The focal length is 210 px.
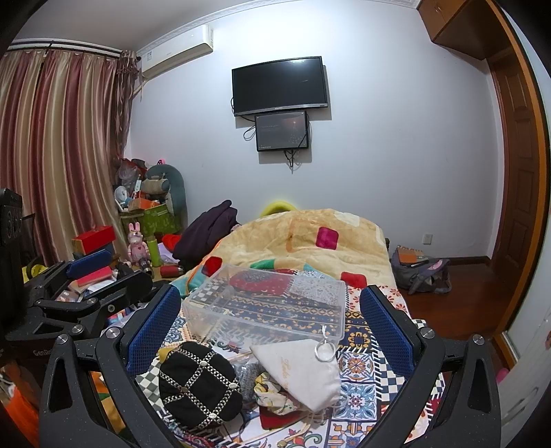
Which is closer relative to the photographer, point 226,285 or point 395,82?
point 226,285

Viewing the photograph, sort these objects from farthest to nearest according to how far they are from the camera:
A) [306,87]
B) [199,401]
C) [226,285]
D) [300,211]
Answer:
1. [306,87]
2. [300,211]
3. [226,285]
4. [199,401]

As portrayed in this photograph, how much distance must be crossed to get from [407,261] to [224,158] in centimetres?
165.6

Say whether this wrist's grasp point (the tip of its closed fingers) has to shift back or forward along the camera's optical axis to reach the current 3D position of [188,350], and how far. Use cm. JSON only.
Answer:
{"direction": "forward", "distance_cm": 10.5}

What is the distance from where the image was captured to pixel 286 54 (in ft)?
4.286

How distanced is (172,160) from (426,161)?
2.263m

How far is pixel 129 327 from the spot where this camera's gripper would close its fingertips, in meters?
0.086

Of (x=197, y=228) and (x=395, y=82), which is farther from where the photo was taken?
(x=395, y=82)

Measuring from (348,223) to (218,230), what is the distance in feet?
1.998

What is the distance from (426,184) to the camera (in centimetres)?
133.8

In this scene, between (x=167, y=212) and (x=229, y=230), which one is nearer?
(x=229, y=230)

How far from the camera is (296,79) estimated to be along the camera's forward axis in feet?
4.268

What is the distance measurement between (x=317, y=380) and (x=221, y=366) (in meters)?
0.117

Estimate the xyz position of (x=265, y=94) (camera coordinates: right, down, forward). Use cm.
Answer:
(-2.7, -102.2, 139.8)

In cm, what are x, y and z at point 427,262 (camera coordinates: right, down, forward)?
(109.2, 23.6, 116.0)

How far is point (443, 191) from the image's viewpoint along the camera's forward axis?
4.269ft

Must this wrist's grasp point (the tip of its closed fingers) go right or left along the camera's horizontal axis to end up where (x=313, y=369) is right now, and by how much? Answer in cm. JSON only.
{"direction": "right", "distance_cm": 5.1}

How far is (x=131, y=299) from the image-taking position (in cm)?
11.3

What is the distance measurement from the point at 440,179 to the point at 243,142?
1.673 metres

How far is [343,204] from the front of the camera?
1595 millimetres

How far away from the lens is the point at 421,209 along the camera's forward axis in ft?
4.631

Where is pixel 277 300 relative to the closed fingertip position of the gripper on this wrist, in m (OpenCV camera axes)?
(0.017, 0.126, 0.332)

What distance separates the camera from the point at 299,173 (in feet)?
5.288

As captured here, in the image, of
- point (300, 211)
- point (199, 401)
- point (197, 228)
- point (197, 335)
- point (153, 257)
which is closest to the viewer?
point (199, 401)

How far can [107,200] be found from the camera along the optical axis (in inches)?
60.98

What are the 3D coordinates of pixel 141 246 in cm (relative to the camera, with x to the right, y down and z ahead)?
(-77.1, 10.6, 111.3)

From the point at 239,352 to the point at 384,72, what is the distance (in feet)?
6.253
